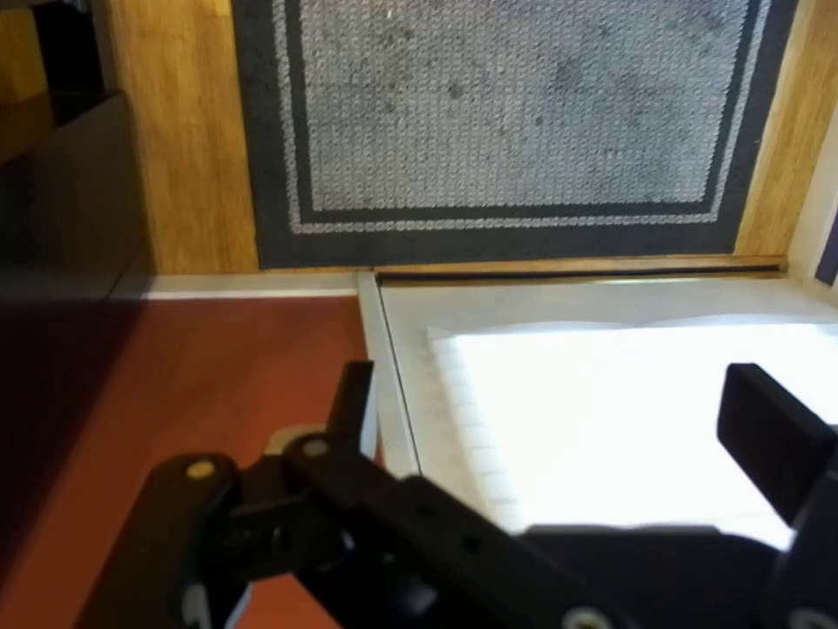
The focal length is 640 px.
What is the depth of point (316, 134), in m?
1.318
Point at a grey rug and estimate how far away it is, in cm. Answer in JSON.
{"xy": [481, 129], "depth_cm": 137.4}
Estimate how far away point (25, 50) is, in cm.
110.0
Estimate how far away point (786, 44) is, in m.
1.401
